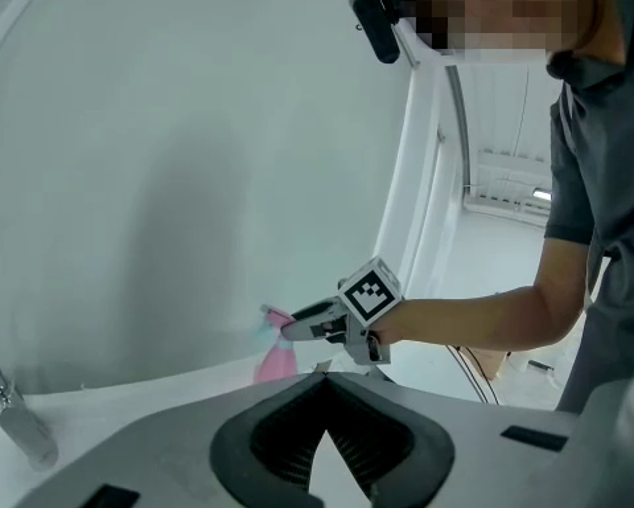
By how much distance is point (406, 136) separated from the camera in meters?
1.11

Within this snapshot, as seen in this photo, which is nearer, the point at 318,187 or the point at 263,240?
the point at 263,240

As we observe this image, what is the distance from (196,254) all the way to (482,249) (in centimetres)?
441.1

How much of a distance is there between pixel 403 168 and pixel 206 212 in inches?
43.53

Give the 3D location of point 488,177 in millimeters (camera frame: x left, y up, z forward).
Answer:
(-2827, 1349, 2664)

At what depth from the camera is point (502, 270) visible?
2.94 metres

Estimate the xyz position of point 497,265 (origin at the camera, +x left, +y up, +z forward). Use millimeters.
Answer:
(-3400, -125, 3003)

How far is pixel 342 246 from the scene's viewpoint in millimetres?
909

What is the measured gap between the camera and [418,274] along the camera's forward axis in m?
1.91

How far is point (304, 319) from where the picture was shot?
31.0 centimetres

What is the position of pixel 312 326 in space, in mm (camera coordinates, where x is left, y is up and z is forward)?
(8, -113, 300)

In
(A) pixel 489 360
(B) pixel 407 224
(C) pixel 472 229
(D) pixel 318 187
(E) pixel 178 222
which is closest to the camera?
(E) pixel 178 222

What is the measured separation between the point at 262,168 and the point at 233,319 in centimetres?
44.2

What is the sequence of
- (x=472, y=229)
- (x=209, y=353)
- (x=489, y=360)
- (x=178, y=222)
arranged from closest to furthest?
(x=178, y=222) < (x=209, y=353) < (x=489, y=360) < (x=472, y=229)

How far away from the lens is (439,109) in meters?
1.10

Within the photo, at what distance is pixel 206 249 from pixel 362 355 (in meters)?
0.42

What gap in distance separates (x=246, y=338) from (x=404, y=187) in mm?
1126

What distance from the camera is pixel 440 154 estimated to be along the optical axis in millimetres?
1841

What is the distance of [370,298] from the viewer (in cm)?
25.9

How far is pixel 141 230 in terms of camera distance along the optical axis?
342mm

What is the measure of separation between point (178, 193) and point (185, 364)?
453mm

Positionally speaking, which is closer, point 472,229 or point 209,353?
point 209,353

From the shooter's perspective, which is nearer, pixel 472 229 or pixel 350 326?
pixel 350 326
